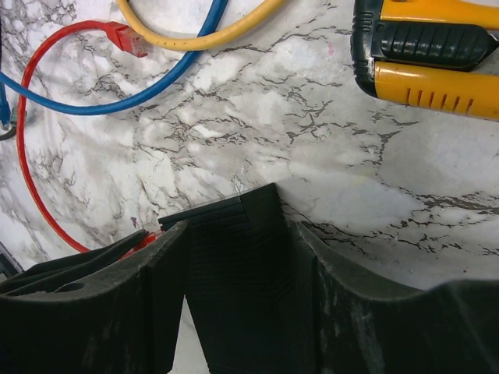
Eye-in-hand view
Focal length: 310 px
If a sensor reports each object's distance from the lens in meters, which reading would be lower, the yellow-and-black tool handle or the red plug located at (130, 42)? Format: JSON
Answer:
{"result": "the yellow-and-black tool handle"}
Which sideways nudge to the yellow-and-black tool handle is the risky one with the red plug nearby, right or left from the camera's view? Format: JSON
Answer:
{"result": "left"}
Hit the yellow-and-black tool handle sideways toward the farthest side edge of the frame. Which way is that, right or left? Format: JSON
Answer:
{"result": "left"}
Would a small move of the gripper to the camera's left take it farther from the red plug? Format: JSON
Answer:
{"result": "no"}
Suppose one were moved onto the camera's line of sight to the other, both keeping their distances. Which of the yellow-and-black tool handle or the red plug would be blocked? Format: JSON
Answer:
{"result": "the red plug"}
